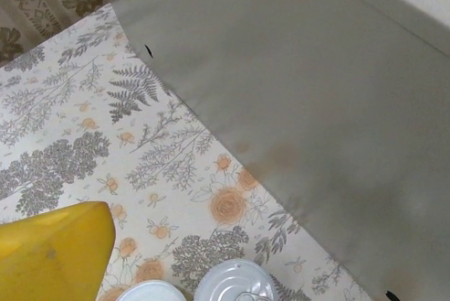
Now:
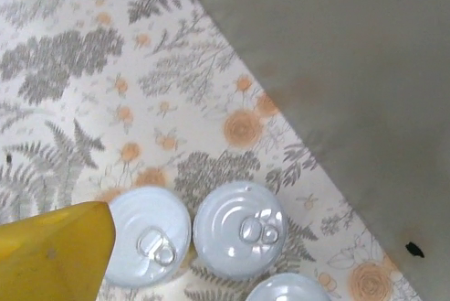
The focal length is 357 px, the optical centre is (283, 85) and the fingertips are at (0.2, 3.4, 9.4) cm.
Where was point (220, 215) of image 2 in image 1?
[215, 296]
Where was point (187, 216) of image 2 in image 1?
out of view
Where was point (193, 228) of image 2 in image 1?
out of view
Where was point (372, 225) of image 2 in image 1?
[359, 277]
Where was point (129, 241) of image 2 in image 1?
out of view
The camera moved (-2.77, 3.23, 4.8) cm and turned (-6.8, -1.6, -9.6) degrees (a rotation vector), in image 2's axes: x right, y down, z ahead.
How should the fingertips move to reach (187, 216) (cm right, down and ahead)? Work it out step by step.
In image 1: out of view, so can't triangulate
Depth by eye ≈ 28.4 cm
Right of the camera = (x - centre x) × depth / focal length = (187 - 283) × 28.4 / 357 = -7.6 cm
Down from the camera = (y - centre y) × depth / focal length = (216 - 85) × 28.4 / 357 = 10.4 cm
From the fingertips = (right, down, depth) - fingertips = (-7.6, 10.4, 28.4) - (0.2, 3.4, 9.4) = (-7.8, 7.0, 19.0) cm
Between the fingers? no
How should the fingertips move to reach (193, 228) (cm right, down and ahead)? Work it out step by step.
In image 1: out of view, so can't triangulate
Depth by eye ≈ 28.0 cm
Right of the camera = (x - centre x) × depth / focal length = (193 - 283) × 28.0 / 357 = -7.1 cm
Down from the camera = (y - centre y) × depth / focal length = (228 - 85) × 28.0 / 357 = 11.2 cm
From the fingertips = (right, down, depth) - fingertips = (-7.1, 11.2, 28.0) - (0.2, 3.4, 9.4) = (-7.3, 7.8, 18.6) cm
Between the fingers? no
